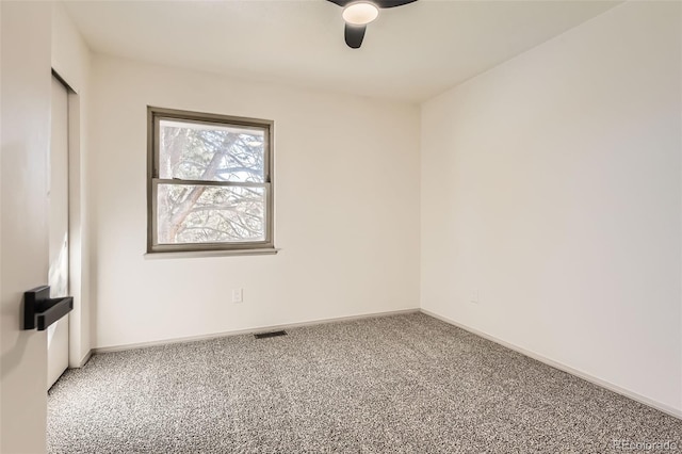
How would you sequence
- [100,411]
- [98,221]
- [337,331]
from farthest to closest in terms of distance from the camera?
[337,331], [98,221], [100,411]

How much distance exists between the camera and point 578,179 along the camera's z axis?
241 centimetres

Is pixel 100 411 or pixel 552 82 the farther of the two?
pixel 552 82

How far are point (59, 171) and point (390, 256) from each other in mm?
3035

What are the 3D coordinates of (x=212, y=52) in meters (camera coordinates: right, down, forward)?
(-1.03, -1.40, 2.73)

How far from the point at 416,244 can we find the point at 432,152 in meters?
1.07

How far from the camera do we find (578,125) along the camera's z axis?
2.41m

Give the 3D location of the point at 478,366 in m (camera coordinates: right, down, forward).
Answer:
(1.03, 1.04, 2.54)

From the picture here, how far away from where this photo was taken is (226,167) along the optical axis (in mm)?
3248

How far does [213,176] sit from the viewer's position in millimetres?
3188

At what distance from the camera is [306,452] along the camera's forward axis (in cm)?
161

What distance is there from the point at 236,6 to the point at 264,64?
775mm

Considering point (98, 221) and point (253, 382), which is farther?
point (98, 221)

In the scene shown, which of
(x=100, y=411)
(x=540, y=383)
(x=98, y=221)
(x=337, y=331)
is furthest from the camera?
(x=337, y=331)

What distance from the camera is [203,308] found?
311 cm

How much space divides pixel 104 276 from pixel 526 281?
3478 millimetres

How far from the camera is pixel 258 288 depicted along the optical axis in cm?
331

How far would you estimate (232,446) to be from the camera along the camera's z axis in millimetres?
1647

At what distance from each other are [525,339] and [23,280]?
10.3ft

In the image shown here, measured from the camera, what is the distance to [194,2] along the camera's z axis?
2.12 m

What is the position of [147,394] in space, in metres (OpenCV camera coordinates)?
(-1.21, 1.05, 2.12)

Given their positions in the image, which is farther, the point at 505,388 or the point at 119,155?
the point at 119,155

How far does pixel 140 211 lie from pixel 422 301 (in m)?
3.07
